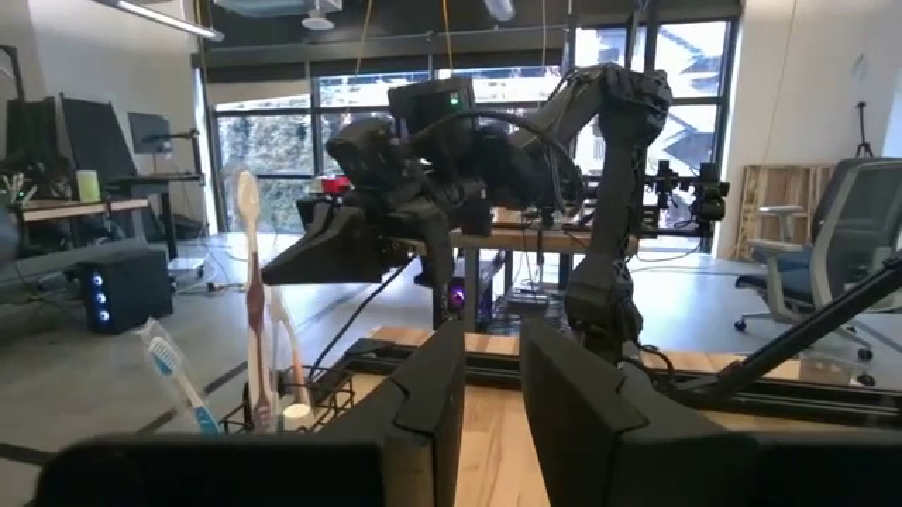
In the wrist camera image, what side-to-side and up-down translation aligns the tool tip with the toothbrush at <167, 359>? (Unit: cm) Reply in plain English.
Go 22.2 centimeters left and 12.8 centimeters down.
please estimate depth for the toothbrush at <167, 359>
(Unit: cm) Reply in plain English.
About 33.2 centimeters.
